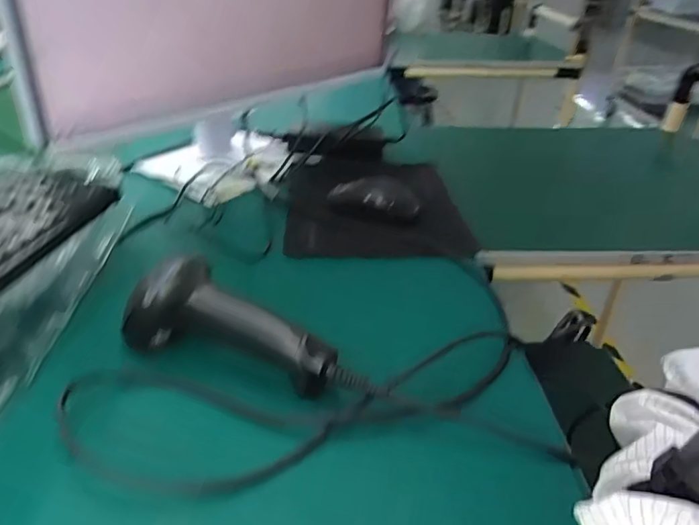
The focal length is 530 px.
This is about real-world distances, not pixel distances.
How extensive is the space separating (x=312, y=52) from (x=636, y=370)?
1.259 metres

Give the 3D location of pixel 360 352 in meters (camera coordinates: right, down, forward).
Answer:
(0.012, 0.096, 0.563)

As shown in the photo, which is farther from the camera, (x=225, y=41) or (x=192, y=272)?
(x=225, y=41)

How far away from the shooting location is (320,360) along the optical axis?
1.183 ft

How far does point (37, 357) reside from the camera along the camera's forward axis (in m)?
0.385

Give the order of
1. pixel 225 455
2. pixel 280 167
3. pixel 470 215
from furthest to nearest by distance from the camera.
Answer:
pixel 470 215 → pixel 280 167 → pixel 225 455

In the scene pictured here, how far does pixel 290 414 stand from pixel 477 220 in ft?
3.600

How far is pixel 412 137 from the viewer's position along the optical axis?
1.039 meters

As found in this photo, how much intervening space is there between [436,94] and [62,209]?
260.8 centimetres

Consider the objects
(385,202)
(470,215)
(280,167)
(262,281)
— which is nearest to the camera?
(262,281)

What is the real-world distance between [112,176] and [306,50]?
702 mm

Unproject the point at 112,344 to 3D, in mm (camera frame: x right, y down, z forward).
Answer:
(-186, 65, 414)

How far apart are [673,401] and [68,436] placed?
15.18 inches

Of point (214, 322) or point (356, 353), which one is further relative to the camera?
point (356, 353)

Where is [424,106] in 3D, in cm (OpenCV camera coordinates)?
(40.1, -83.0, 280.0)

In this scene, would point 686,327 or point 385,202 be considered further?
point 686,327

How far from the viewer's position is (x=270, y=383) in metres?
0.381

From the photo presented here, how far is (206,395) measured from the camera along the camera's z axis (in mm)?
377

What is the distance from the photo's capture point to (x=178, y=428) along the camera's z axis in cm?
33.8

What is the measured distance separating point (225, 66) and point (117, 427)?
38.00 inches

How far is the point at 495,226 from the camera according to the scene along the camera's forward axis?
139.2cm

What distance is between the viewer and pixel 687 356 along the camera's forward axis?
1.170 ft

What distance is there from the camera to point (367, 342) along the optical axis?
56.1 cm
